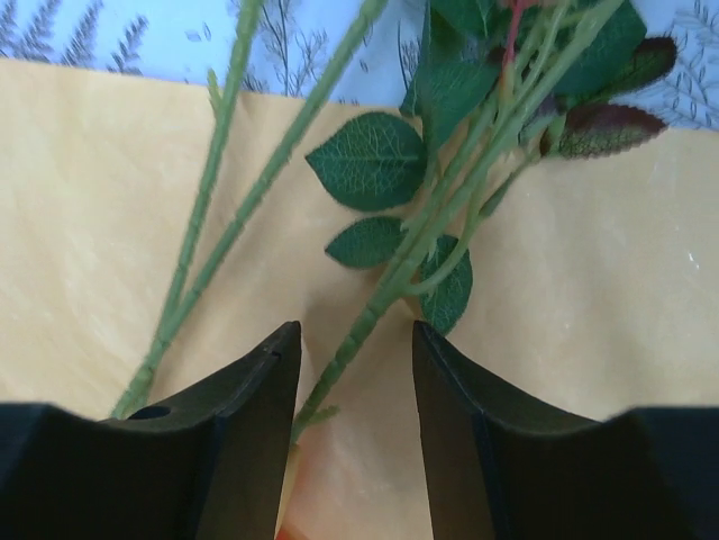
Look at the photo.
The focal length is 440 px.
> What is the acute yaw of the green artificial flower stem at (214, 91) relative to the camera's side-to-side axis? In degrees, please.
Approx. 72 deg
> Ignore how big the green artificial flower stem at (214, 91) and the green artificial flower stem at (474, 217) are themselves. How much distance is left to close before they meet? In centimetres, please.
Approx. 8.9 cm
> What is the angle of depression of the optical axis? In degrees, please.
Approx. 76 deg
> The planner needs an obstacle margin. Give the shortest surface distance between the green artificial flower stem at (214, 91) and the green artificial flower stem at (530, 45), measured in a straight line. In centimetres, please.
Approx. 9.7 cm
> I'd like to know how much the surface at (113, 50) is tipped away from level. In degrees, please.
Approx. 3 deg
